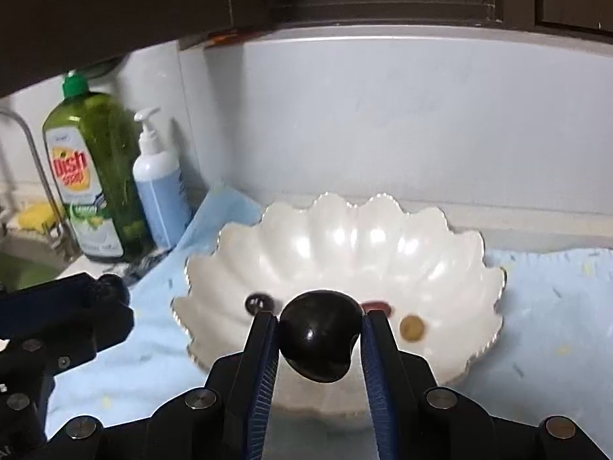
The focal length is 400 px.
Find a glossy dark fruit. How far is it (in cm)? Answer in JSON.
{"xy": [314, 343], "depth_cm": 11.6}
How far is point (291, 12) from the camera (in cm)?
49.8
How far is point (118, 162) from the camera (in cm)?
44.3
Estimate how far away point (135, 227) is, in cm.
48.7
